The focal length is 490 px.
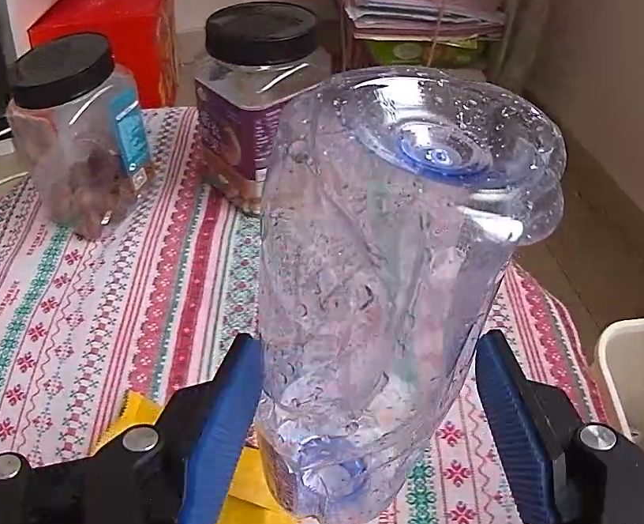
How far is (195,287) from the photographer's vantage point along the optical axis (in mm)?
384

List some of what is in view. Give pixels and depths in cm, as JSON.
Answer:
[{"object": "yellow wrapper", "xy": [254, 500], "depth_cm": 25.7}, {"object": "red box", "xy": [112, 18], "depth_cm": 75.2}, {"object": "patterned tablecloth", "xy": [25, 334], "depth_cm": 33.6}]

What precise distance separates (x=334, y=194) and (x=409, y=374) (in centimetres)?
4.4

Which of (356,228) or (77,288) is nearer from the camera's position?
(356,228)

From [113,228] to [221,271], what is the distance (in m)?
0.12

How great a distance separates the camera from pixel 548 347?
0.35m

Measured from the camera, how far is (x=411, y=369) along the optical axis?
10.5cm

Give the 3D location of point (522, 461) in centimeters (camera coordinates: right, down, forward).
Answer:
(3.6, 3.8, 7.9)

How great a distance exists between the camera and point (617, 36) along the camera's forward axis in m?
0.72

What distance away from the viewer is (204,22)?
113.0cm

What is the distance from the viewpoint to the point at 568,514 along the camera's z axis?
6.1 centimetres

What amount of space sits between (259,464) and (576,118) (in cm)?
93.2

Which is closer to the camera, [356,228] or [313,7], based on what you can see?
[356,228]

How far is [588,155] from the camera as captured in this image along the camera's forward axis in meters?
0.86

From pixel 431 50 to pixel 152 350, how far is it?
2.575ft

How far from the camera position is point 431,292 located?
0.09m

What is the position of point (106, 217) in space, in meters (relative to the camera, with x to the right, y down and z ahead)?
(-0.196, -0.037, 0.410)
